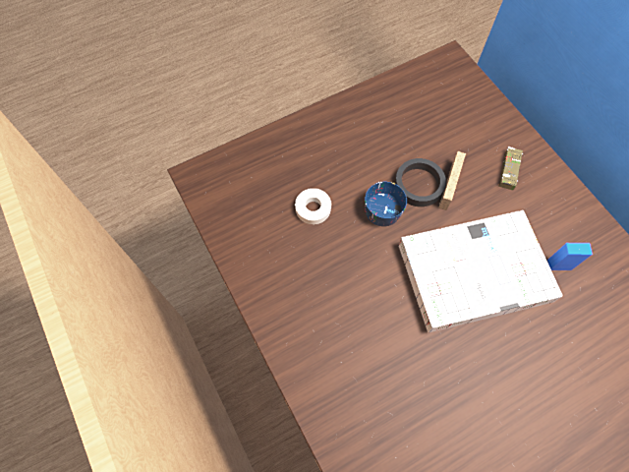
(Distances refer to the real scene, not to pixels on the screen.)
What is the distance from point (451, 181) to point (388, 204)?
0.13m
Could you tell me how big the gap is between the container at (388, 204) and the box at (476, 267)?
0.04m
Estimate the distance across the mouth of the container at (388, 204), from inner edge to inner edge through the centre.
0.08m
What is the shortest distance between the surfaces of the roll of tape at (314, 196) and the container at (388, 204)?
0.06m
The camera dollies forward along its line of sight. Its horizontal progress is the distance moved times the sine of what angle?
24°
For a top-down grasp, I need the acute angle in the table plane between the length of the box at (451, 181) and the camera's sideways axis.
69°
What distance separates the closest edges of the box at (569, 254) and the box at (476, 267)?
0.02m
